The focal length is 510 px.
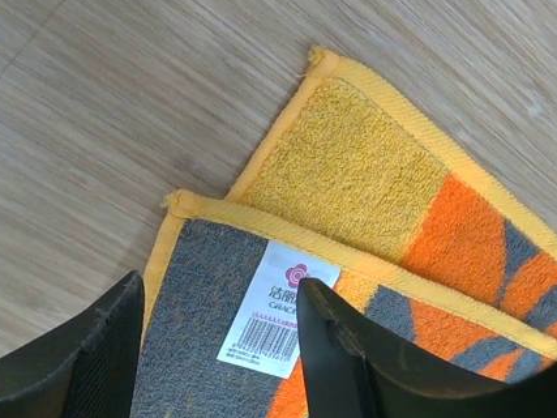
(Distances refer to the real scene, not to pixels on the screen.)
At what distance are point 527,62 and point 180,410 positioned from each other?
0.602 ft

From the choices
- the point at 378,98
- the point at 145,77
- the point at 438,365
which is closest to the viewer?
the point at 438,365

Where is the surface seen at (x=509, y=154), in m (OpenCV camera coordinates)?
(0.088, -0.021, 0.204)

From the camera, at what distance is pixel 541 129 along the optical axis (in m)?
0.21

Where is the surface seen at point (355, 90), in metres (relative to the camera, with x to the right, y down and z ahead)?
(0.026, -0.040, 0.178)

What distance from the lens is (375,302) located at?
20.0cm

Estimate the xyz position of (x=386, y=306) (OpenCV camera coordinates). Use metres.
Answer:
(0.042, 0.038, 0.202)

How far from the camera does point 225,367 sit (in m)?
0.19

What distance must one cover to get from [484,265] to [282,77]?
11.2 cm

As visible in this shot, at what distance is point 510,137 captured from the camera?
0.665 feet

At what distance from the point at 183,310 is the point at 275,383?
49mm

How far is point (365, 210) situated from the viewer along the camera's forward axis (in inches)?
7.55

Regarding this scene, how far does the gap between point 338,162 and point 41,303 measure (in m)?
0.12

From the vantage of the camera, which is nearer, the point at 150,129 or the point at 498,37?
the point at 150,129

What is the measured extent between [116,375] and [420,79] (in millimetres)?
142

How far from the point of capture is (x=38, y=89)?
0.501 feet

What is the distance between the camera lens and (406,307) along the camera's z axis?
20.4 centimetres

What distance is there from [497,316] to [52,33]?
199 millimetres

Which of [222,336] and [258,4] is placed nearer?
[258,4]

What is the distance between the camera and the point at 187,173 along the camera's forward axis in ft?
0.56

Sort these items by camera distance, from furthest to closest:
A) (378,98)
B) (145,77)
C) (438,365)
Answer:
(378,98) > (145,77) > (438,365)

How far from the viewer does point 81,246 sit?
16.8cm
